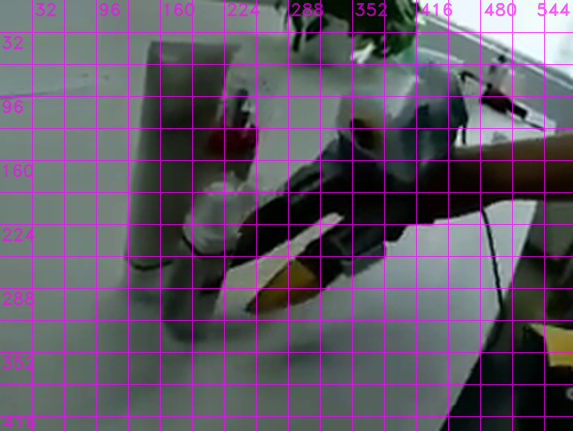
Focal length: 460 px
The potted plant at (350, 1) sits 37.2 inches from the camera.
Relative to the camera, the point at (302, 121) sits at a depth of 27.9 inches.
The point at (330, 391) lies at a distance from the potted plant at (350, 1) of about 34.9 inches.
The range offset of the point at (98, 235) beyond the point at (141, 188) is 3.3 inches.
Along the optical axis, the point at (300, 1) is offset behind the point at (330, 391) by 26.3 inches.
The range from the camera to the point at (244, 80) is 11.2 inches.
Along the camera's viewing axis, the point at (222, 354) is 12.1 inches out.
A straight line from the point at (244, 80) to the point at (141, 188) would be 3.8 inches long.
